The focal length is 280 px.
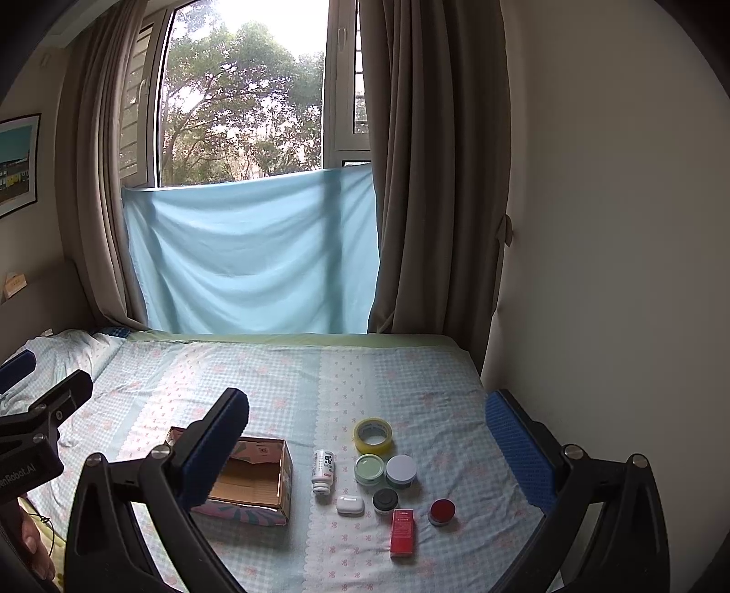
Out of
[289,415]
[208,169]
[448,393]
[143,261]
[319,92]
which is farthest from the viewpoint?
[143,261]

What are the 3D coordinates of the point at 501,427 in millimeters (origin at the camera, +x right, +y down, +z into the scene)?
(55, 46, 96)

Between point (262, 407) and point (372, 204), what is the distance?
862mm

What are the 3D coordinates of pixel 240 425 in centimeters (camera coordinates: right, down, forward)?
(-5.1, 4.6, 9.9)

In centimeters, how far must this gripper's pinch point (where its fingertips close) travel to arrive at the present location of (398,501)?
52.0

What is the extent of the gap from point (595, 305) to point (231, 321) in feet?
4.814

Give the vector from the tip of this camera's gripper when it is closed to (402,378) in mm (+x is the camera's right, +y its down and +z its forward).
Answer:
(115, 177, 749)

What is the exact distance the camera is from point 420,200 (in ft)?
2.804

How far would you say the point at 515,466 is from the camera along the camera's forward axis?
3.18 inches

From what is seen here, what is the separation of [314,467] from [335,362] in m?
0.427

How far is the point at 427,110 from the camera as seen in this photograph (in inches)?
28.17

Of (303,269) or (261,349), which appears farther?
(303,269)

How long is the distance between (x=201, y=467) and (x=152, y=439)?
0.843m

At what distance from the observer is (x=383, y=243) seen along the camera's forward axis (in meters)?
0.947

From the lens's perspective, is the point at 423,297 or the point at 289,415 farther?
the point at 423,297

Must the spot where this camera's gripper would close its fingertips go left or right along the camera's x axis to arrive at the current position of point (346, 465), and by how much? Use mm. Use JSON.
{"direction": "left", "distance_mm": 49}

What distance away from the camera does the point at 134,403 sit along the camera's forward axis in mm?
685

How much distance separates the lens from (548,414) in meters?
0.660

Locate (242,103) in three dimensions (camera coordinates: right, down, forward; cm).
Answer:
(-54.0, -91.1, 88.1)

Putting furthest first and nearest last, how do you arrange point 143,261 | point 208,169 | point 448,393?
point 143,261
point 208,169
point 448,393

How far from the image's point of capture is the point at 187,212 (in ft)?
3.436

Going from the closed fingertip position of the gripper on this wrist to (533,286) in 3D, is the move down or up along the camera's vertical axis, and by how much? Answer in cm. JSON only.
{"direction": "up", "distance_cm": 11.9}

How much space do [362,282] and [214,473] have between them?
1190 millimetres

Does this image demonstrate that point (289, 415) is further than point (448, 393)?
No

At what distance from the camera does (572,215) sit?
56.1cm

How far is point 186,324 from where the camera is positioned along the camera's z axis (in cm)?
130.7

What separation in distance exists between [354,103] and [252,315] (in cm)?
107.1
